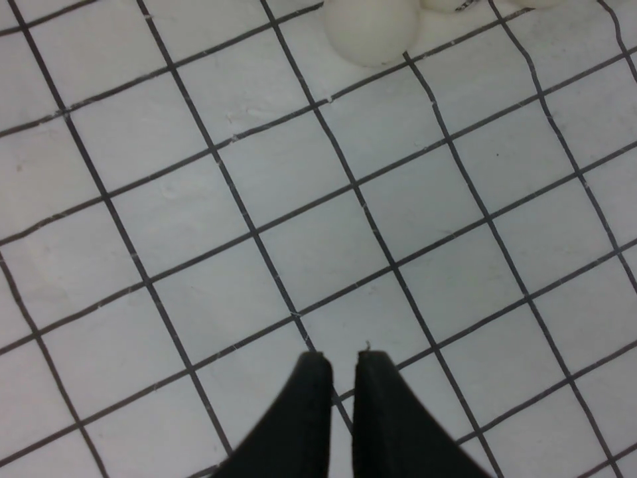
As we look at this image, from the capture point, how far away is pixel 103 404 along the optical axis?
0.798 feet

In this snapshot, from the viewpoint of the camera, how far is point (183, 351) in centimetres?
24.9

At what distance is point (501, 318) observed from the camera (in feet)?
0.87

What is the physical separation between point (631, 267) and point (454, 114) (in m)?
0.11

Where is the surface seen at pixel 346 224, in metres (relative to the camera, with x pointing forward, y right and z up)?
(0.262, 0.012, 0.006)

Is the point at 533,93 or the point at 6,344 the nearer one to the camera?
the point at 6,344

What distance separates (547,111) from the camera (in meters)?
0.28

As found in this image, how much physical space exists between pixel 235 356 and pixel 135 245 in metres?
0.06

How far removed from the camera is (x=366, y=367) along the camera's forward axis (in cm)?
10.5

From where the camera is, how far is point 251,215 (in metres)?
0.26

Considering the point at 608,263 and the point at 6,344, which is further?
the point at 608,263

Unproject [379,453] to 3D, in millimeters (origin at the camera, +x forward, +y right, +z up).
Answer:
(80, 8, -29)

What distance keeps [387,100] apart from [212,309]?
0.394 ft

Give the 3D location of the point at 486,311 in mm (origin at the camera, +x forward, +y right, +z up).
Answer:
(264, 75, -32)

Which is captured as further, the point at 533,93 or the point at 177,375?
the point at 533,93

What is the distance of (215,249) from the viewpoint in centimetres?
25.5

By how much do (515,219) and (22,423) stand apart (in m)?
0.22

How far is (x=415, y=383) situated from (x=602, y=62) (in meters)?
0.17

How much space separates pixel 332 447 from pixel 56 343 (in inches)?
4.73

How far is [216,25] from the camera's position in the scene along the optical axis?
0.27 metres

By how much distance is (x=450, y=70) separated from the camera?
0.28 m
